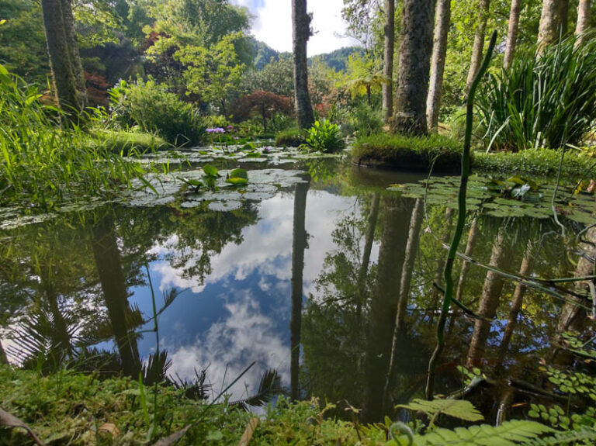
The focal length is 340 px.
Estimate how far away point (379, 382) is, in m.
1.18
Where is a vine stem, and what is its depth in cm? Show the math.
Location: (460, 220)
Opposite edges: (429, 397), (494, 31)
Size in the image = sqrt((494 - 429)**2 + (397 - 31)**2) = 372 px
Actual size ~ 90.7 cm
Distance = focal length * actual size / size in the image = 340 * 90.7 / 372 = 82.9 cm
